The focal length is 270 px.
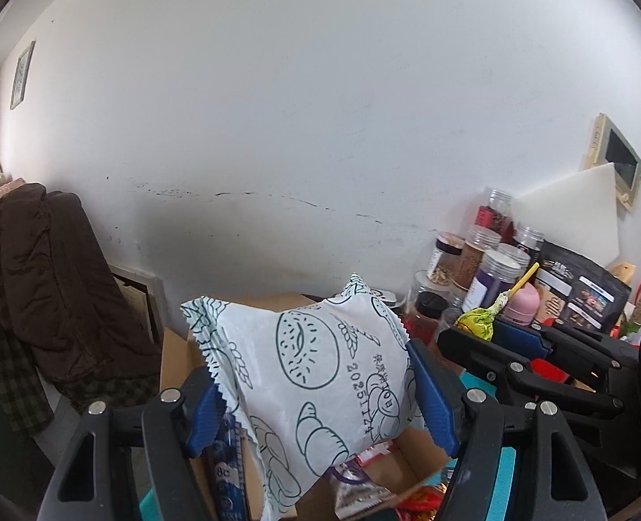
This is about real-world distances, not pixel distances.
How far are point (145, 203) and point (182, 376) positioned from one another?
55.9cm

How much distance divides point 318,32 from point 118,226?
0.738 m

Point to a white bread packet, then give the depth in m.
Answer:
[317, 376], 0.076 m

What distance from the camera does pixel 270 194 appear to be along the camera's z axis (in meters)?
0.535

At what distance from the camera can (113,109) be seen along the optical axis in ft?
1.669

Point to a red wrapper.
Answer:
(420,510)

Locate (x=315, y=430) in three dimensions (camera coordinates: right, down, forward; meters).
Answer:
(-0.002, 0.050, 0.069)

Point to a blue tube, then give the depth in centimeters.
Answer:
[228, 478], 17.8 centimeters

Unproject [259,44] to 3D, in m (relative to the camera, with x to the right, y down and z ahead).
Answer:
(-0.121, -0.433, 0.410)

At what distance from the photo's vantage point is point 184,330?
0.757 m

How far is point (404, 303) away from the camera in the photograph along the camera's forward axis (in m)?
0.519

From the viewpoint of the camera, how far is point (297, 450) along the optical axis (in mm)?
66

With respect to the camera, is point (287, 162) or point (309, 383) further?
point (287, 162)

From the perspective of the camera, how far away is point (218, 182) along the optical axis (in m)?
0.545

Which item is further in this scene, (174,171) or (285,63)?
(174,171)

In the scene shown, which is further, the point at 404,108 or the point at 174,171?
the point at 174,171

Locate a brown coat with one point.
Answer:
(55, 287)

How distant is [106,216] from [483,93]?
1.020 m

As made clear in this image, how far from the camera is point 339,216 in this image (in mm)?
527

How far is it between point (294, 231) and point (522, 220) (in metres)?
0.463

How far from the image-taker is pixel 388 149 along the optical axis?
0.457 meters
